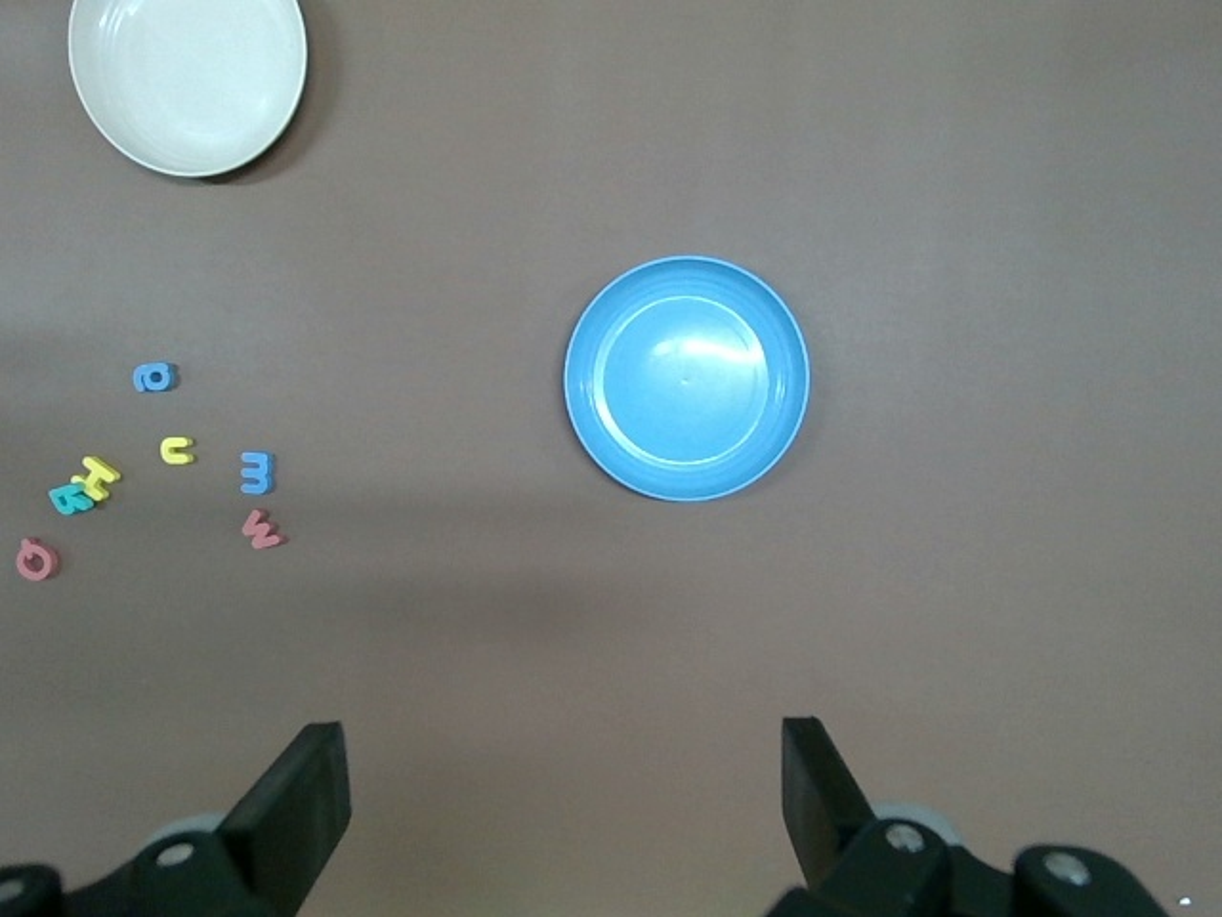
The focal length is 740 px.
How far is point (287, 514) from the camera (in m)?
0.649
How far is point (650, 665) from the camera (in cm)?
64.3
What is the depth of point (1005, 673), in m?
0.625
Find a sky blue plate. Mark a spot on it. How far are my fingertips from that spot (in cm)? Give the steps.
Where the fingertips would meet: at (566, 730), depth: about 16.4 cm
Sky blue plate: at (684, 363), depth: about 61.1 cm
Ahead = object depth - fingertip depth = 61.1 - 16.4 = 44.7 cm
Right of the fingertips: about 6.8 cm
Down from the fingertips: about -14.0 cm
Total distance = sqrt(ahead^2 + right^2 + down^2) = sqrt(44.7^2 + 6.8^2 + (-14.0)^2) = 47.3 cm
